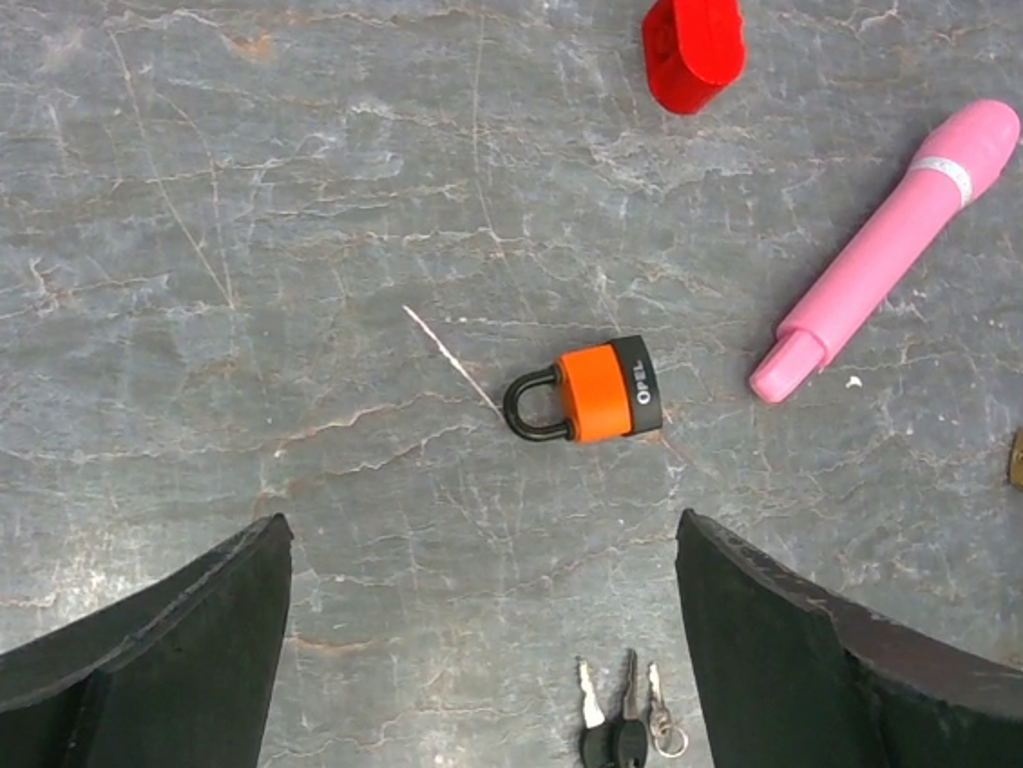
Once the picture is rotated 180 degrees, which would have the smaller top-origin y pixel value, the key at (629, 732) or the orange padlock?
The key
Would a line sliding down from the top of the photo reach the orange padlock before the key at (629, 732)?
Yes
